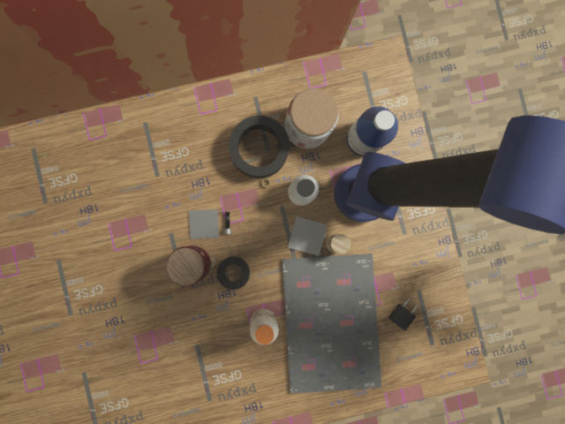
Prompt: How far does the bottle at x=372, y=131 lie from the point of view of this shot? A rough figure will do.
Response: 95 centimetres

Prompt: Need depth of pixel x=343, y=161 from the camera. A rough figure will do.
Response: 109 centimetres

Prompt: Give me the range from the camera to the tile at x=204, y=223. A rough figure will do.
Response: 107 centimetres

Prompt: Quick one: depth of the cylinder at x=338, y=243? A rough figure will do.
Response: 101 centimetres

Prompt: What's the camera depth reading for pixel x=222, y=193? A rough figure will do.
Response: 108 centimetres

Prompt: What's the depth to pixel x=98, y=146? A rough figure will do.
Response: 107 centimetres

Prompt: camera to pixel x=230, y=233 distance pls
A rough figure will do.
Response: 106 centimetres

